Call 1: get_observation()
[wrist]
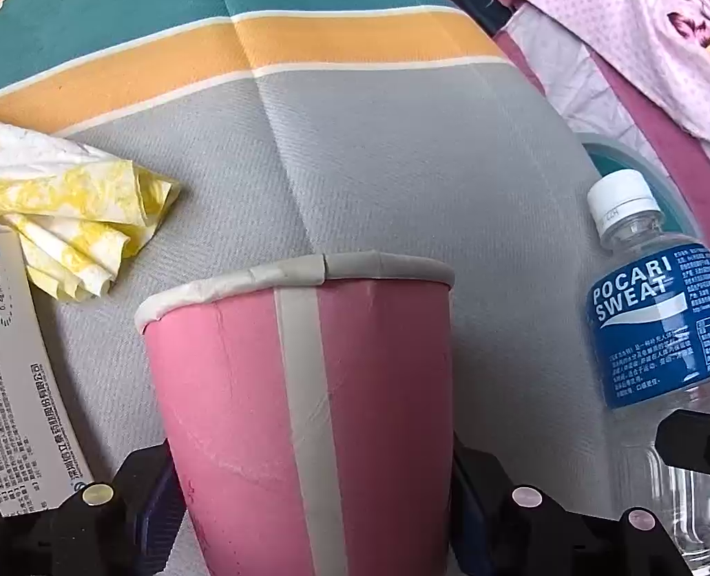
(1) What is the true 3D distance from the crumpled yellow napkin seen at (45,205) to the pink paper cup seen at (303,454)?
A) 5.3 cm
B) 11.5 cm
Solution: B
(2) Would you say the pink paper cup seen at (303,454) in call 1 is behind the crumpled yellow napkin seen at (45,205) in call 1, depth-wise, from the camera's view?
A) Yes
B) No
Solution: B
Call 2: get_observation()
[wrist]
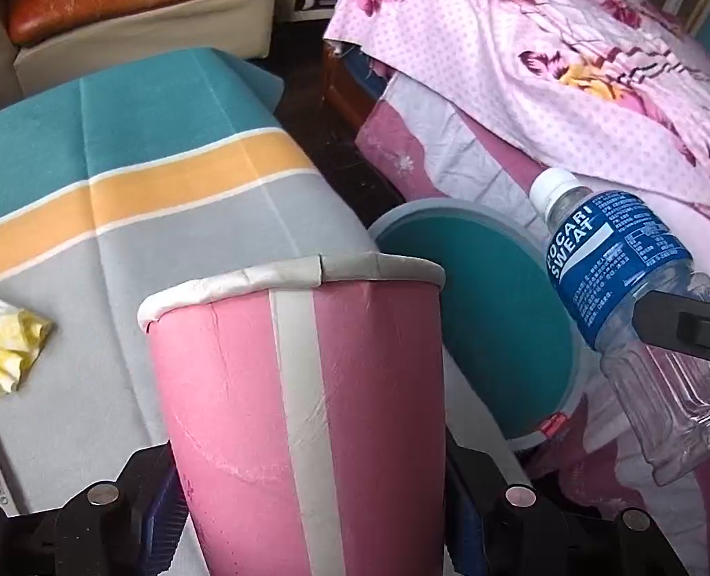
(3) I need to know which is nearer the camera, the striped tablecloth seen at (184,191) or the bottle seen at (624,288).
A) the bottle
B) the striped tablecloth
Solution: A
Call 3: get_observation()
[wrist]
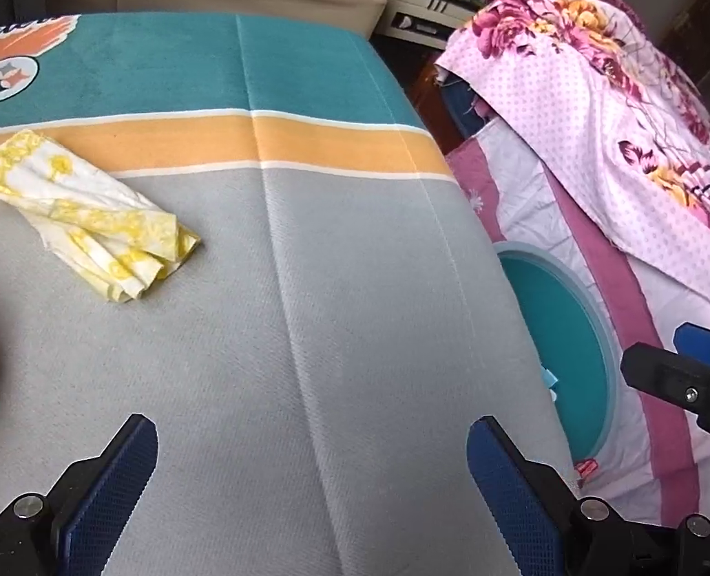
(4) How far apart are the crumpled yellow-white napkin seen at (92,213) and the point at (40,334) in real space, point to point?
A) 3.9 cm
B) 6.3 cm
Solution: B
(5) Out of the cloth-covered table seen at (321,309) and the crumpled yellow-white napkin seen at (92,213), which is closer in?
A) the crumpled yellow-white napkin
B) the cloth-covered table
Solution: A
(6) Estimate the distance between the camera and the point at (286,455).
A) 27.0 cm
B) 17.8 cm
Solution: B
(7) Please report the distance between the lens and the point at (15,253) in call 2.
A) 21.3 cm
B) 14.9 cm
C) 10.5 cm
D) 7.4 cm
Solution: A
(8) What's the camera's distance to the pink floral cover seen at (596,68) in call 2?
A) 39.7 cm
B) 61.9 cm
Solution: A
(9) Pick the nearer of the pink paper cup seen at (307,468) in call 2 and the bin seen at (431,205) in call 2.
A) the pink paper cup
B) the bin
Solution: A
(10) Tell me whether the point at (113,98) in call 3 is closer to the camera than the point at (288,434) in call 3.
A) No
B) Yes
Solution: A
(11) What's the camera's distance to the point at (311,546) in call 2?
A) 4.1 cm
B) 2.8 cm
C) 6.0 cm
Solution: C
